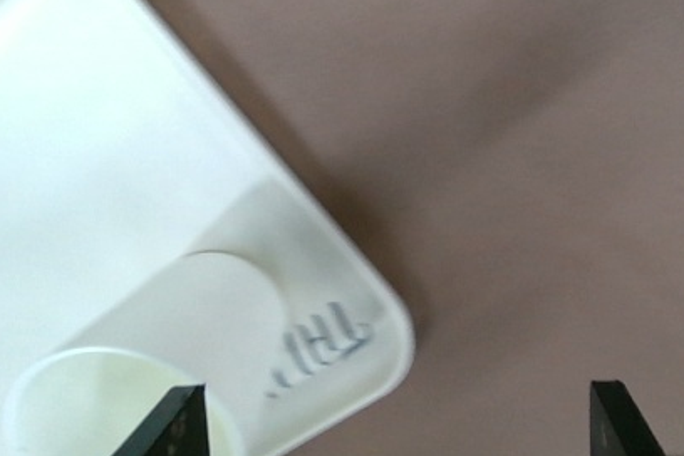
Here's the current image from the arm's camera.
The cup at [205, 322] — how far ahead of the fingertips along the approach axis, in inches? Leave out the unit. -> 2.3
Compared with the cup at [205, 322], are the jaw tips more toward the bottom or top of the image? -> bottom
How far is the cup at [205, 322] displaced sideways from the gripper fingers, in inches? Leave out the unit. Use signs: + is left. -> +2.8
